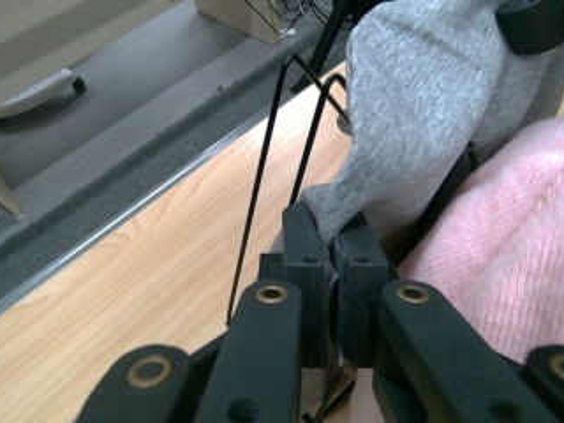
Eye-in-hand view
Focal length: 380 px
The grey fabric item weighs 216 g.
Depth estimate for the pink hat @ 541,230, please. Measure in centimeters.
about 9.8 centimetres
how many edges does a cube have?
A cube has 12 edges.
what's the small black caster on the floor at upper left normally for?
It lets the furniture it's fitted to roll across the floor.
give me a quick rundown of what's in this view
A black gripper is closed on a piece of grey fabric over a light wood-grain tabletop, with a pink knitted item on the right. A bent black wire frame stands behind the gripper. Grey carpeted floor and some cables are visible past the table edge.
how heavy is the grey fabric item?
The grey fabric item weighs 216 g.
